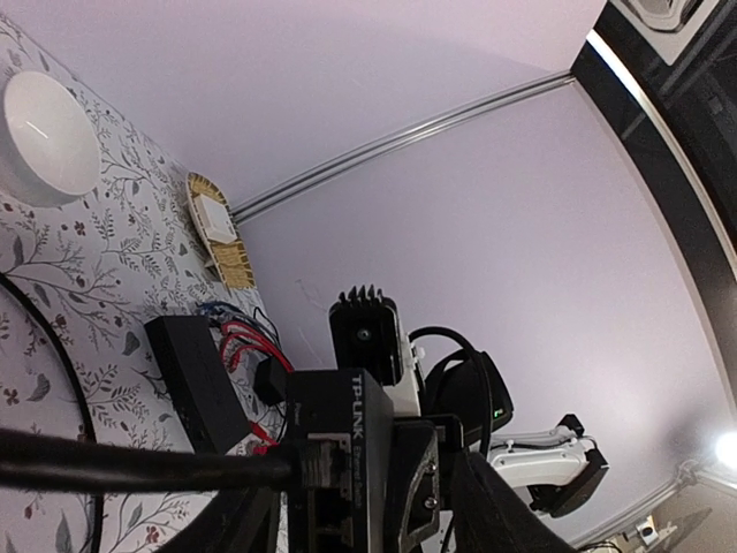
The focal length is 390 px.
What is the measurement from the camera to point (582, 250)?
801 mm

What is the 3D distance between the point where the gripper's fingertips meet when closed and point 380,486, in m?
0.04

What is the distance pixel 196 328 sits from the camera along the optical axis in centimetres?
42.9

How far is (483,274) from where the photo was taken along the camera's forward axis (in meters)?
0.82

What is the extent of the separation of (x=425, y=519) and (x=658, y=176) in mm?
2580

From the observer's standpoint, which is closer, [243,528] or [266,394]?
[243,528]

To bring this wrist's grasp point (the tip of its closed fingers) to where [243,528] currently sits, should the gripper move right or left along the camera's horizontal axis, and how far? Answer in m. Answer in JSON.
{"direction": "left", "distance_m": 0.024}

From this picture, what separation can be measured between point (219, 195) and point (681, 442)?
1166 mm

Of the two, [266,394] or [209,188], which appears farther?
[209,188]

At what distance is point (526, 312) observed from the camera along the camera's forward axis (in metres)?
0.79

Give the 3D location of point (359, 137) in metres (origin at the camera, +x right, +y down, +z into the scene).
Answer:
(-0.012, -0.298, 0.843)

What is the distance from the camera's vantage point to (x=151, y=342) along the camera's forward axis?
365 millimetres

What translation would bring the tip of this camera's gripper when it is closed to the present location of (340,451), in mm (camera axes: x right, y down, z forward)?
(-8, 0, 12)

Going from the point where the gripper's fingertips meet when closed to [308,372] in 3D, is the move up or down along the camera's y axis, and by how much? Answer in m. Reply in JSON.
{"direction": "up", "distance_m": 0.020}

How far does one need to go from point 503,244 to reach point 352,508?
79.9cm

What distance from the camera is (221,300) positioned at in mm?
598

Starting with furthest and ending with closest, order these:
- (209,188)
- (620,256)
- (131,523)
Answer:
(620,256) > (209,188) > (131,523)

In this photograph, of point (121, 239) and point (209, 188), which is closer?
point (121, 239)

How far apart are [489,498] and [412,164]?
87.1cm

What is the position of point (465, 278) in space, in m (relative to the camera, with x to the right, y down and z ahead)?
(0.215, 0.015, 0.821)

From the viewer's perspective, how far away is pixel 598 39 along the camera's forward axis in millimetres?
1746

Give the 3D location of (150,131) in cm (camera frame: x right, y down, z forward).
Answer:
(-34.5, -22.3, 54.0)

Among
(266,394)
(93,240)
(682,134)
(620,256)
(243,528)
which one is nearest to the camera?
(243,528)

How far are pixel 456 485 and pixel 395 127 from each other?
0.86 meters

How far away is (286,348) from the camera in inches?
32.87

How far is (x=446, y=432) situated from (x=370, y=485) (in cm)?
12.4

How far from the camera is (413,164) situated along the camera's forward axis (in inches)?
34.74
